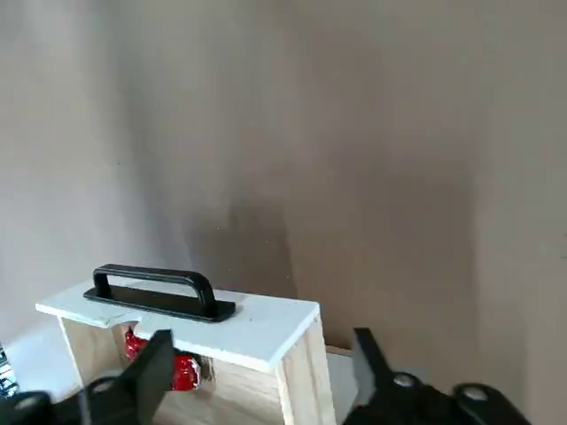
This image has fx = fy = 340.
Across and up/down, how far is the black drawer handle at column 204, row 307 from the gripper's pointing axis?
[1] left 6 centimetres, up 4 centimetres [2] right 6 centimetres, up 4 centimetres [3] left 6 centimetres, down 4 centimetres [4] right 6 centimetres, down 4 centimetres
3
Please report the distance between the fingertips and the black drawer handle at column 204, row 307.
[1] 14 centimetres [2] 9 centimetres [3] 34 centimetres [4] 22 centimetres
1
